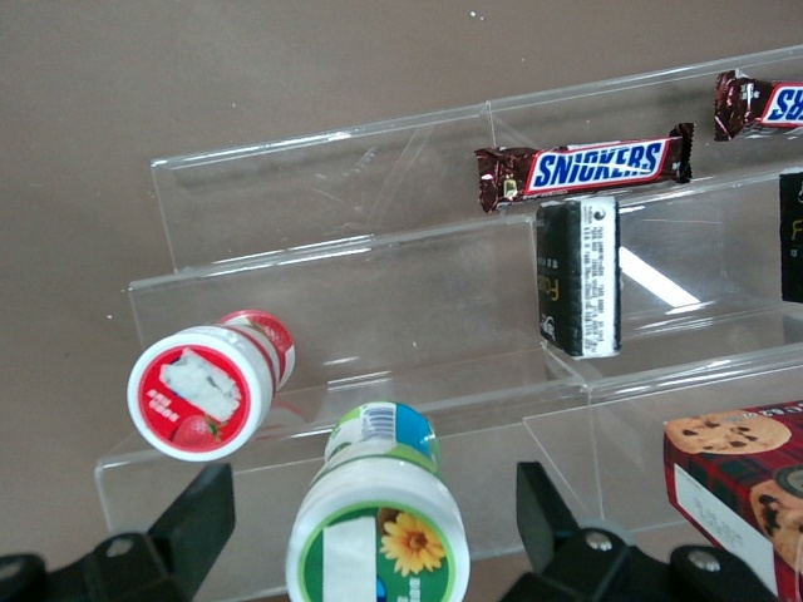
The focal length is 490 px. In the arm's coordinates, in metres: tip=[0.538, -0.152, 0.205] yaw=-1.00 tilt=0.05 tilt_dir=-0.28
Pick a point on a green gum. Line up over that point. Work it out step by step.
Green gum: at (379, 533)
Spot straight below the gripper: (377, 467)
Error right in the image ≈ 0.001 m
Error up in the image ≈ -0.011 m
Image right, in the arm's axes = (cos(yaw), sin(yaw)) = (cos(-1.00), sin(-1.00)) = (0.540, -0.841)
Image up, in the arm's axes = (-sin(yaw), cos(yaw)) = (0.841, 0.540)
Move = error right × image right + error up × image up = 0.001 × (0.540, -0.841) + (-0.011) × (0.841, 0.540) = (-0.009, -0.007) m
New position = tip + move = (0.538, -0.152) + (-0.009, -0.007) = (0.529, -0.159) m
Distance to move = √((-0.009)² + (-0.007)²) = 0.011 m
Lined up already (within 0.02 m)? 0.011 < 0.02, so yes
